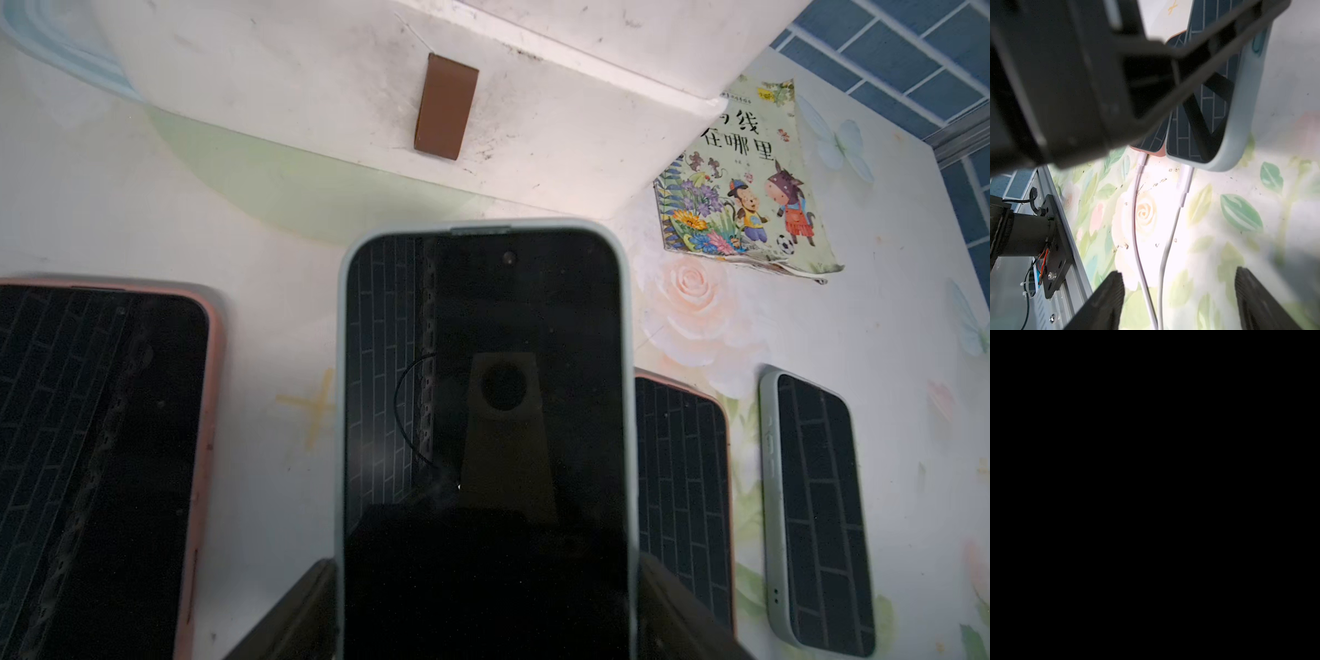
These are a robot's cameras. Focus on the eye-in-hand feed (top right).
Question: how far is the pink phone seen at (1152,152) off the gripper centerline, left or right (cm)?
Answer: Approximately 2.5 cm left.

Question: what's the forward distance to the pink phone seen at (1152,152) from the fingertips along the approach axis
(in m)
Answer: 0.126 m forward.

